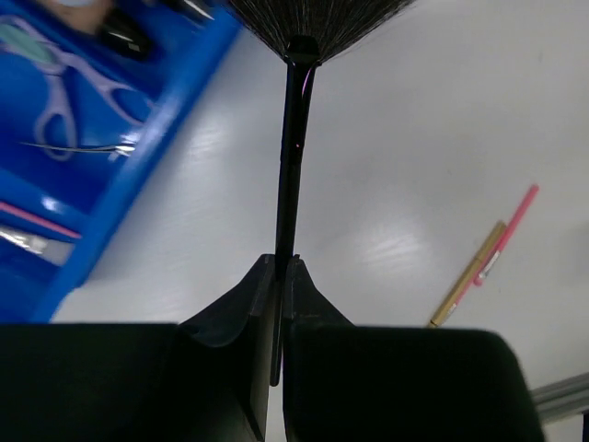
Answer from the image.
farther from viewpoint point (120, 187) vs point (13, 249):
point (13, 249)
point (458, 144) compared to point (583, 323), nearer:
point (458, 144)
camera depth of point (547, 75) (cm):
29.5
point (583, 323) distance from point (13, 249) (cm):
53.4
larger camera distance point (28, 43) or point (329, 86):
point (329, 86)
